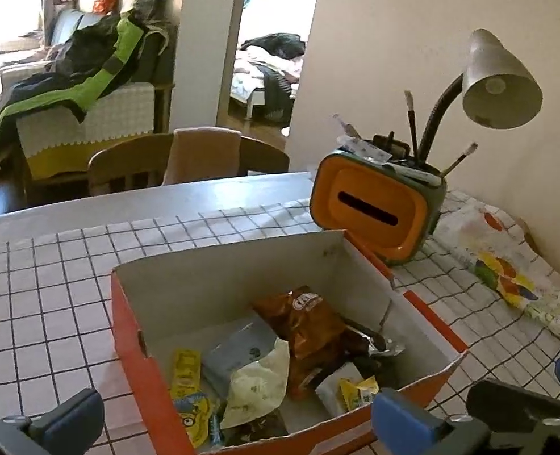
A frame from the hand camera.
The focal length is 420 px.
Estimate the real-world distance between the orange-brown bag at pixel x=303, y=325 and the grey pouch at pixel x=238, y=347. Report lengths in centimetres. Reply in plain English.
That's roughly 7.1 centimetres.
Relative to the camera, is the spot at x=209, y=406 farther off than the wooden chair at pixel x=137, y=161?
No.
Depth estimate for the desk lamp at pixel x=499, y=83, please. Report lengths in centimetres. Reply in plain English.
Its depth is about 61.1 centimetres.
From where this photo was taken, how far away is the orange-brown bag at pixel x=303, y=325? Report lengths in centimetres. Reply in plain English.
About 40.9 centimetres from the camera.
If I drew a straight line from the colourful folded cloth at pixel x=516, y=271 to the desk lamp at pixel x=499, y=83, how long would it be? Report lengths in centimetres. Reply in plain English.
About 34.4 centimetres apart.
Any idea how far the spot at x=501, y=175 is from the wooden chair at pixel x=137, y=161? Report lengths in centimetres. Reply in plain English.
It comes to 81.2 centimetres.
